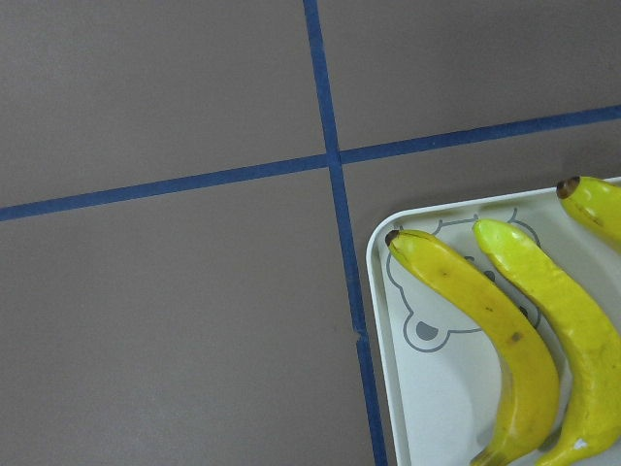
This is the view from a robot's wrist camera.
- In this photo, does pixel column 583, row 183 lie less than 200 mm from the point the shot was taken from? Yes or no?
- no
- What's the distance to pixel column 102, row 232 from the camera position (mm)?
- ~350 mm
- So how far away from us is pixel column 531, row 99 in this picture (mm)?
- ~325 mm
